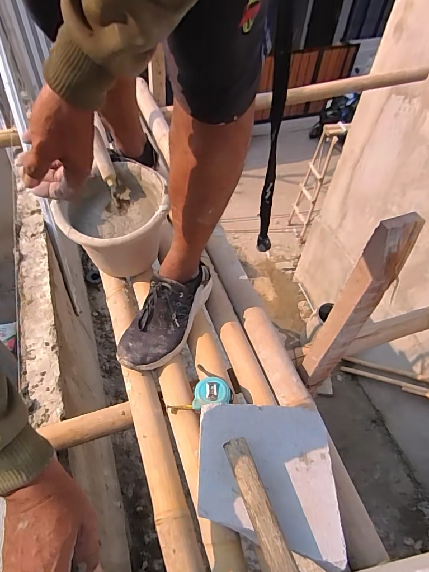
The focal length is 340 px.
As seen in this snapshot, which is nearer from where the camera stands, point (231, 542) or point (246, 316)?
point (231, 542)

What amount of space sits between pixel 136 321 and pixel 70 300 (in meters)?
0.63

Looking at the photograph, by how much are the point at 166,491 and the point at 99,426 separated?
0.671 feet

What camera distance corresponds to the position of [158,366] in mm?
652

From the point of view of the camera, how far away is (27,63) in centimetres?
160.9

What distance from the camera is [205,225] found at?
60.4 centimetres

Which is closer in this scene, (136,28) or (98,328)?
(136,28)

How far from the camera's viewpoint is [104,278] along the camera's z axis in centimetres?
82.5

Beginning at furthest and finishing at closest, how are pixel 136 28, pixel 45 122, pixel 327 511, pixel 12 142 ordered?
1. pixel 12 142
2. pixel 327 511
3. pixel 45 122
4. pixel 136 28

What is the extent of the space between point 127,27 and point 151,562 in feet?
4.14

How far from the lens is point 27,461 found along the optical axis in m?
0.29

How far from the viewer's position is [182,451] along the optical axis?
558mm

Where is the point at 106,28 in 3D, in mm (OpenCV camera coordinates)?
(-98, -217, 348)

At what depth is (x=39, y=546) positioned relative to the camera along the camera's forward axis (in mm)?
259

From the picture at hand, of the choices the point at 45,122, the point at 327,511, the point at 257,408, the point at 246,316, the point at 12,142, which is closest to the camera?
the point at 45,122

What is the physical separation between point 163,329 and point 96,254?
233 mm

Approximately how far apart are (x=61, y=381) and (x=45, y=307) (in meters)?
0.24

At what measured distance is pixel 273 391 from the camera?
65.2cm

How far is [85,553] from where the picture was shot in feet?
0.95

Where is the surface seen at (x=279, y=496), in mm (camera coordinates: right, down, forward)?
(96, 313, 455)

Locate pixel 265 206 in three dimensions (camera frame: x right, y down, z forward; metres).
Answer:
(0.033, -0.049, 0.255)

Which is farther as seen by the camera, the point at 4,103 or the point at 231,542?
the point at 4,103

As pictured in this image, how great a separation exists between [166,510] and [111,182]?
699mm
